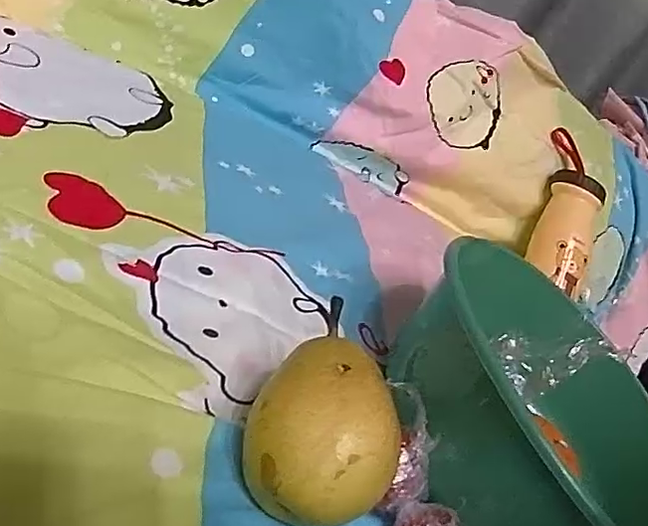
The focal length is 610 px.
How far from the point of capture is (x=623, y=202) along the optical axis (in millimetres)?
712

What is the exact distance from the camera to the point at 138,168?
312mm

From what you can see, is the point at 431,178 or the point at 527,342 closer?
the point at 527,342

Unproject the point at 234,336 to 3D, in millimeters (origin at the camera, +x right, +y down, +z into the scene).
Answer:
(-38, 31, 253)

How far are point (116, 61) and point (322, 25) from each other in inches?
6.91

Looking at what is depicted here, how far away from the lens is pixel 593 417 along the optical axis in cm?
36.5

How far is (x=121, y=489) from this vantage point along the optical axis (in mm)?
164

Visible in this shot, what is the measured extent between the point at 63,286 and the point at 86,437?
0.218 ft

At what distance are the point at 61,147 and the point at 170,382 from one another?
146 mm

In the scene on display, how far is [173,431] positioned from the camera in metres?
0.194

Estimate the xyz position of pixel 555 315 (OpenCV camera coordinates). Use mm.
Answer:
(149, 26, 370)

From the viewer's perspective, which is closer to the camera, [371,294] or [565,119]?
[371,294]

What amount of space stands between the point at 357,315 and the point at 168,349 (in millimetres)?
137

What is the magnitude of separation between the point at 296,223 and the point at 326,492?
221 mm

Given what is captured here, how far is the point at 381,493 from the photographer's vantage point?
0.189 m

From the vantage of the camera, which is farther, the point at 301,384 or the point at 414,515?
the point at 414,515

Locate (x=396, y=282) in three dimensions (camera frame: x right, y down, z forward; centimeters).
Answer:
(4.7, 1.2, 39.7)

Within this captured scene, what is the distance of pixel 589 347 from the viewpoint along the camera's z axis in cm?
31.5

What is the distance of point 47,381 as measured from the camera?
6.86 inches

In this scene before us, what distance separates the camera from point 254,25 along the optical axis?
48.9cm

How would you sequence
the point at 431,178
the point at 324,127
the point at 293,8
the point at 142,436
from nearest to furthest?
the point at 142,436 → the point at 293,8 → the point at 324,127 → the point at 431,178

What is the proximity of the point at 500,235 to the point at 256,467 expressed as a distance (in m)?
0.517

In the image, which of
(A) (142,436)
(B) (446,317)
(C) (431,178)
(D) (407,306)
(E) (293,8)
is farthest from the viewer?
(C) (431,178)
